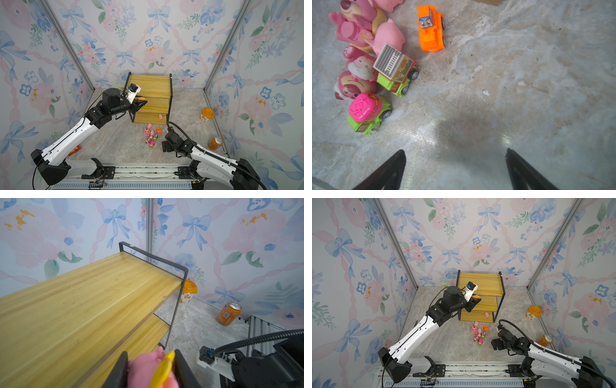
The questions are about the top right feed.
Which is nearer the gripper, the red-green car at (x=396, y=68) or the loose pig at (x=389, y=36)? Answer in a sentence.
The red-green car is the closer one.
How much should the claw move across and up or down to aim at the pink-green car at (x=366, y=110)? (Unit: cm) Answer in a sentence.
That's 10 cm to the left and 2 cm up.
In this image, is the orange car at (x=431, y=29) less than 9 cm from the tips of the fingers? Yes or no?
No
Along the gripper's axis, how far is the pink-green car at (x=366, y=110) ahead of the jaws? (Unit: cm) Tell me briefly.
4 cm from the fingertips.
